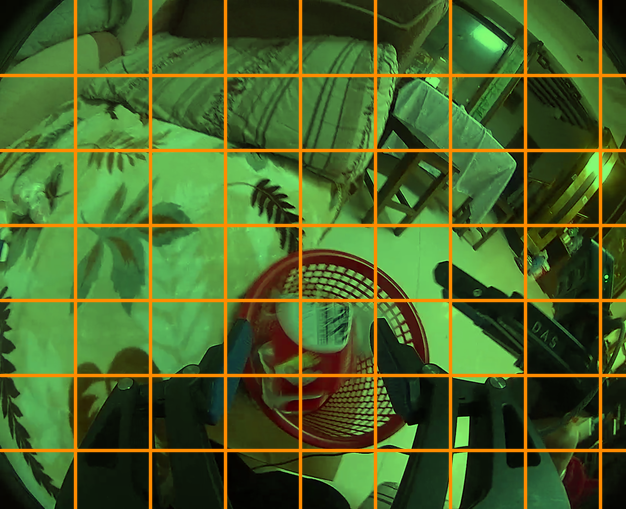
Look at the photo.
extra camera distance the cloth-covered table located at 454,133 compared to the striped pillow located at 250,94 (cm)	89.5
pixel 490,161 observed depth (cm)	124.0
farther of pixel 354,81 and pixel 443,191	pixel 443,191
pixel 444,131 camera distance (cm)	125.0
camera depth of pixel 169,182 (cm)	25.2
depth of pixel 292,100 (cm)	32.9
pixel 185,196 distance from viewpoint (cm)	24.8
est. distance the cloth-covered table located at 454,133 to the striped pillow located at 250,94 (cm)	148.8
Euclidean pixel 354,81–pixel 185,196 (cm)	32.2
